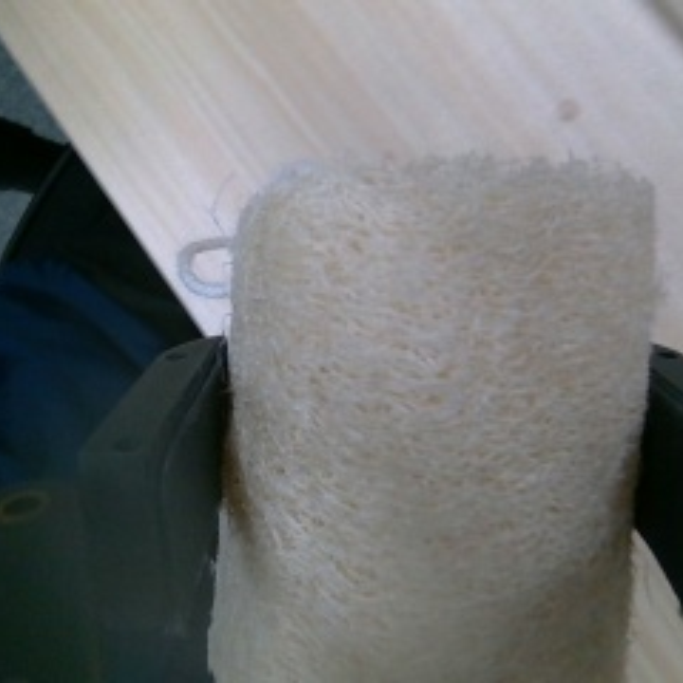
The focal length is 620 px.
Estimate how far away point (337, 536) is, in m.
0.07
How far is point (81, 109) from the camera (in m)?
0.25
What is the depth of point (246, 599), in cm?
8.2
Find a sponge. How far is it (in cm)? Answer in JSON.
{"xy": [439, 428], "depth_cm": 7.2}
